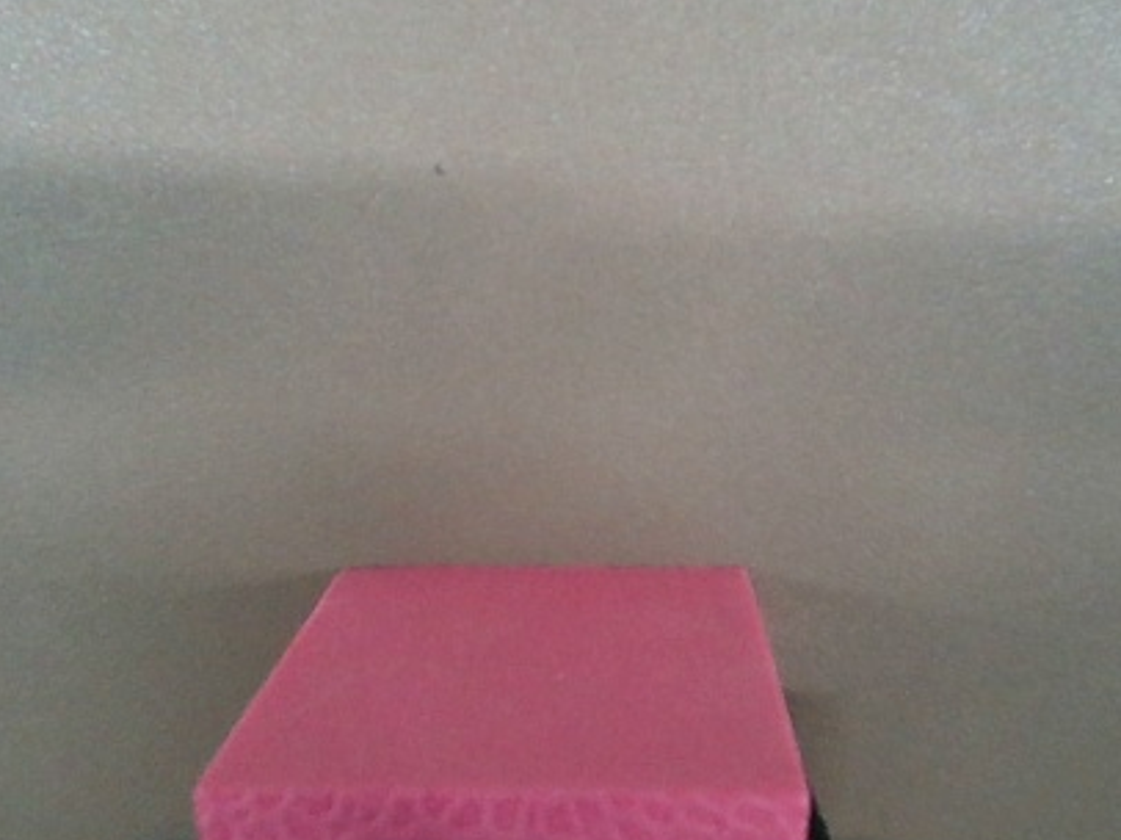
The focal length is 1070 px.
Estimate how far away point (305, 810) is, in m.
0.109
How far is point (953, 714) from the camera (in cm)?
16.1
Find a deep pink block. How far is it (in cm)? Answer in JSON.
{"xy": [506, 802], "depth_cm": 10.7}
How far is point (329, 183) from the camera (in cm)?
14.5
